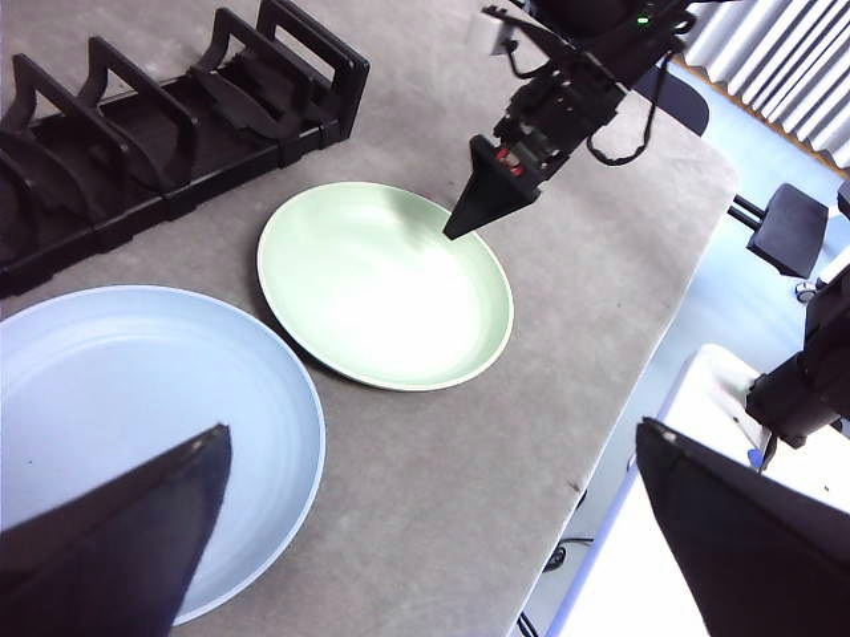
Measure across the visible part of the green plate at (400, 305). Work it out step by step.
True size ≈ 20.1 cm
Edge pixels: (265, 227), (504, 346)
Size in the image = √((504 - 265)² + (346 - 227)²) = 267 px
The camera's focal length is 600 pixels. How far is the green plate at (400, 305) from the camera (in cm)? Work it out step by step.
Distance = focal length × true size / size in the image = 600 × 20.1 / 267 = 45.2 cm
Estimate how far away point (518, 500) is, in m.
0.410
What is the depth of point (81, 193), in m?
0.399
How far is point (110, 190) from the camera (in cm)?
39.6
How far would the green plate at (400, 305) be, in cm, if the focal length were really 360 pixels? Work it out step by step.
Distance = focal length × true size / size in the image = 360 × 20.1 / 267 = 27.1 cm
